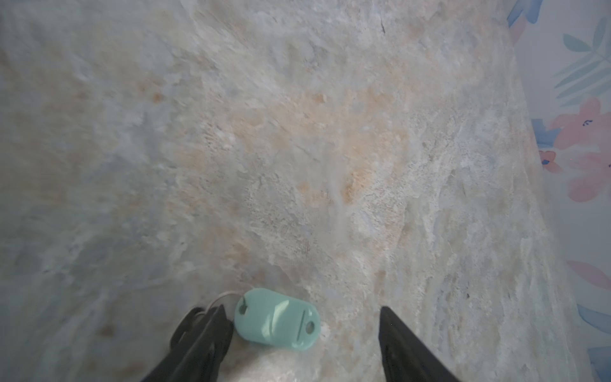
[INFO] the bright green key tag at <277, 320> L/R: left
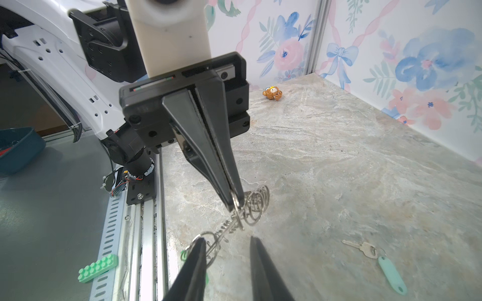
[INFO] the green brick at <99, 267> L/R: left
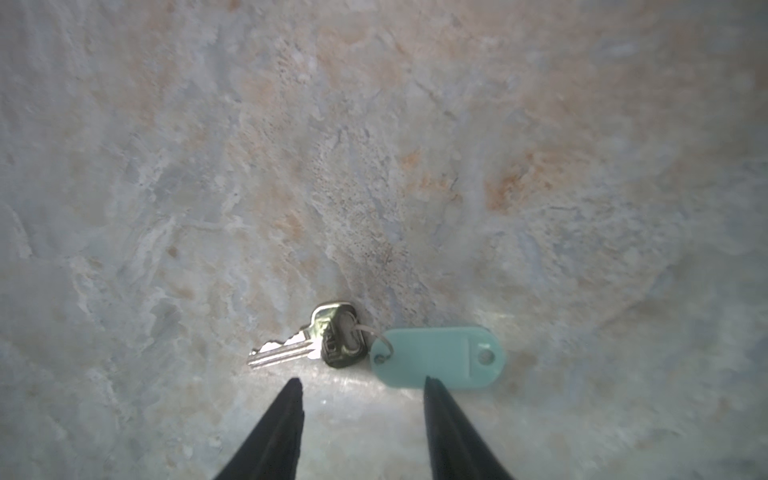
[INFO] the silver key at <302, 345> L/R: left
